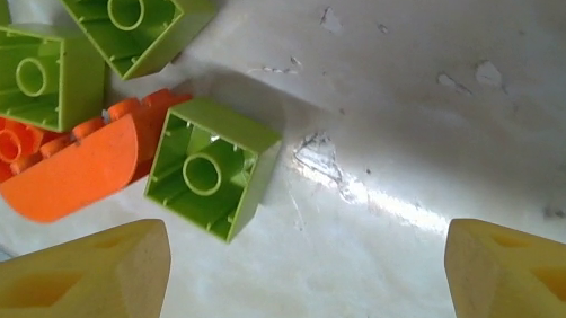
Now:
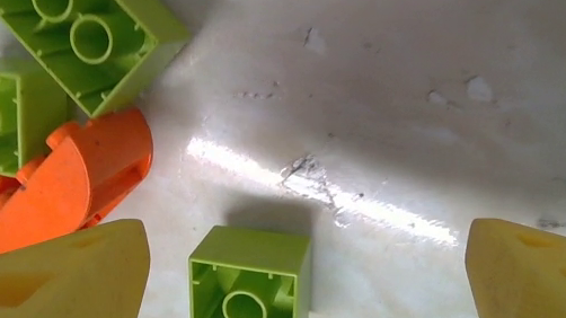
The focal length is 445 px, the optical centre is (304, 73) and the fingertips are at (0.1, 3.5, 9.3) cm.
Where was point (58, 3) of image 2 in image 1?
out of view
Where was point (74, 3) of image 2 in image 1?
out of view
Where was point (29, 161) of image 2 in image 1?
[82, 123]
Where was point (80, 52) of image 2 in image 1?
[115, 19]
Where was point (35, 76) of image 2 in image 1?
[77, 40]
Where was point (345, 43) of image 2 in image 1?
[359, 23]
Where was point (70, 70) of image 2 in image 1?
[107, 36]
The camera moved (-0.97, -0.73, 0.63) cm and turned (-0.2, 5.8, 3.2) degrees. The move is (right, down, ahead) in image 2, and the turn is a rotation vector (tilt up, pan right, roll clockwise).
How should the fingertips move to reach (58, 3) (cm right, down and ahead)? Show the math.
In image 1: out of view, so can't triangulate
Estimated depth ~ 12.4 cm
Right of the camera = (x - centre x) * depth / focal length = (58 - 304) * 12.4 / 445 = -6.9 cm
Down from the camera = (y - centre y) * depth / focal length = (3 - 73) * 12.4 / 445 = -2.0 cm
Offset = (right, down, depth) - fingertips = (-6.9, -2.0, 12.4) - (0.1, 3.5, 9.3) = (-7.0, -5.5, 3.1) cm
Between the fingers? no
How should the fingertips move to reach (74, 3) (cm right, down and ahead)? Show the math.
In image 1: out of view, so can't triangulate
Estimated depth ~ 11.9 cm
Right of the camera = (x - centre x) * depth / focal length = (74 - 304) * 11.9 / 445 = -6.2 cm
Down from the camera = (y - centre y) * depth / focal length = (3 - 73) * 11.9 / 445 = -1.9 cm
Offset = (right, down, depth) - fingertips = (-6.2, -1.9, 11.9) - (0.1, 3.5, 9.3) = (-6.3, -5.4, 2.6) cm
Between the fingers? no
